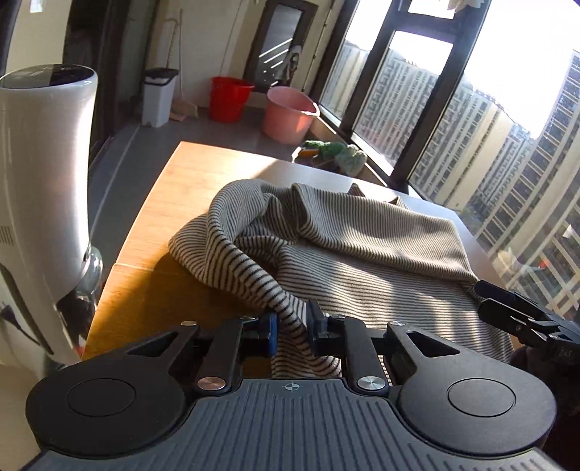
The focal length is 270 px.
> Locate a white bin and estimate the distance from the camera (feet).
158,96, 4.6 ft
> Depth reading at the surface at 147,178 in feet? Digits only.
3.8
> Find a pink bucket and give the pixel.
290,114
